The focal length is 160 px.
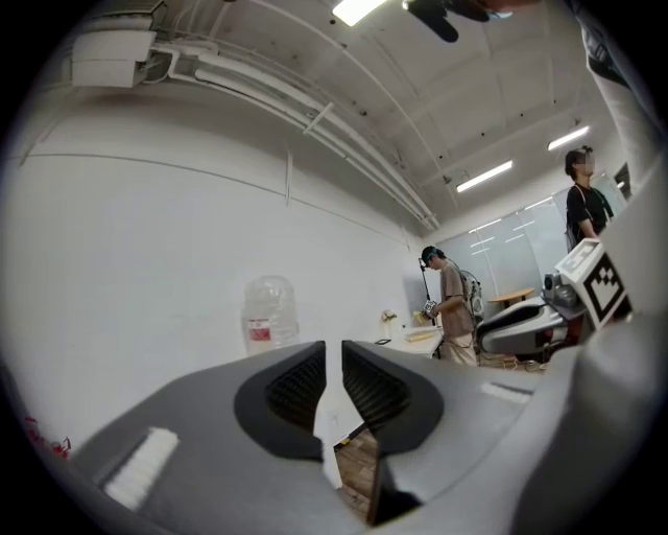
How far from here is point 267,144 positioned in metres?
1.27

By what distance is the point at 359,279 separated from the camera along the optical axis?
5.133ft

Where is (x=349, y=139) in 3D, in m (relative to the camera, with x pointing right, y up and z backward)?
(0.144, 1.300, -1.358)

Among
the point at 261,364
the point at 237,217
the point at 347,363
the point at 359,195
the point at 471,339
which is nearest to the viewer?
the point at 261,364

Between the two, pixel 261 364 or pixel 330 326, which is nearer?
pixel 261 364

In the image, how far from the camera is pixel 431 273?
3339mm

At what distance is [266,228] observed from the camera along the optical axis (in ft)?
3.43

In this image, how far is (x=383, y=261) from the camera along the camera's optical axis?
79.69 inches

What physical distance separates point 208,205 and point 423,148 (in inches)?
137.70

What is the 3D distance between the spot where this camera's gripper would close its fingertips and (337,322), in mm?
1175

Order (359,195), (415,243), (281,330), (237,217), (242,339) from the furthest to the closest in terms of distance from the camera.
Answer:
(415,243) → (359,195) → (237,217) → (242,339) → (281,330)

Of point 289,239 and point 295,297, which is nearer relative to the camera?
point 295,297

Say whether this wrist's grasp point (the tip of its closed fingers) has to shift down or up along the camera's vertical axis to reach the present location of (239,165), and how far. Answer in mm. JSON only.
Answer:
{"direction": "up", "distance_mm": 853}

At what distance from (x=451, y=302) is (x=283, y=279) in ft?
4.33

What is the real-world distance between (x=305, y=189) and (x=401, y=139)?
2235mm

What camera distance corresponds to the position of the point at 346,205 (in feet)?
6.01

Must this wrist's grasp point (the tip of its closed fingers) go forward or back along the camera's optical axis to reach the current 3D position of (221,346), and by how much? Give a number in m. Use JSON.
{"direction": "forward", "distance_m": 0.547}

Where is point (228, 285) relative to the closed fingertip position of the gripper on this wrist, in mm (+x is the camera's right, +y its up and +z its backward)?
(-607, -59, -666)

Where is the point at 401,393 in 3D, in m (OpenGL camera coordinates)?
(0.025, -0.048, -0.046)

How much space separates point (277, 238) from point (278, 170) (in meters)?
0.71

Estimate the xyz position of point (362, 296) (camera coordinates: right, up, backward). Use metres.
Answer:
(0.273, -0.303, -1.524)

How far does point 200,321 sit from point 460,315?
6.022ft

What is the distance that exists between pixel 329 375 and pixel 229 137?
2128 millimetres

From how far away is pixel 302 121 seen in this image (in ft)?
3.57

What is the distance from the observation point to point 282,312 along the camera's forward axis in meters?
0.69

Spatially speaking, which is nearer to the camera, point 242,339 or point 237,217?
point 242,339

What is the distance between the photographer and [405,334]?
4.970 ft
